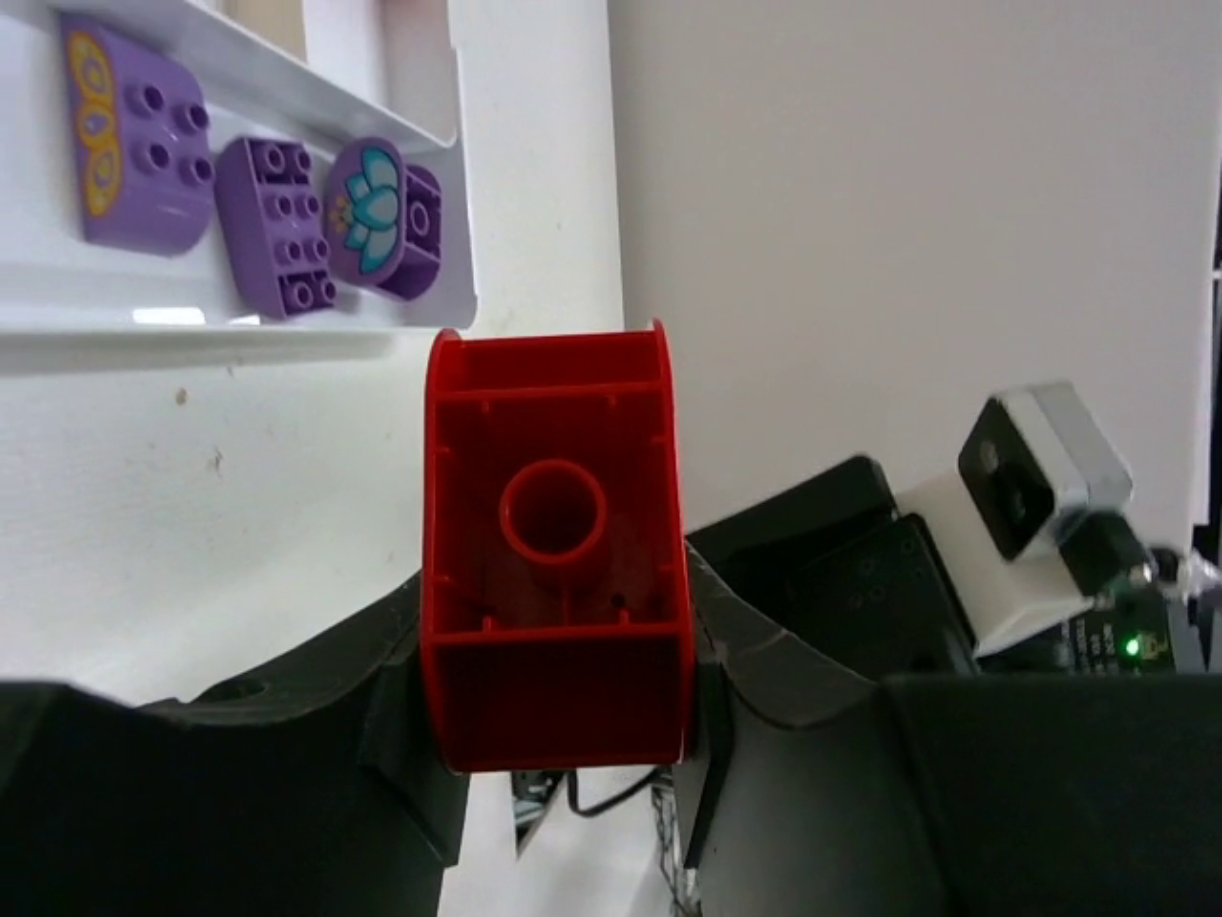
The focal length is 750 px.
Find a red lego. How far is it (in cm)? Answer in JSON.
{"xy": [558, 654], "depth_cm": 9.7}
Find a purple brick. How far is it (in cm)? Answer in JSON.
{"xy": [134, 100], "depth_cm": 21.2}
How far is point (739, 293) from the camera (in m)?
0.781
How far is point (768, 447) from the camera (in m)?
0.802
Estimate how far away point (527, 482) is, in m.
0.101
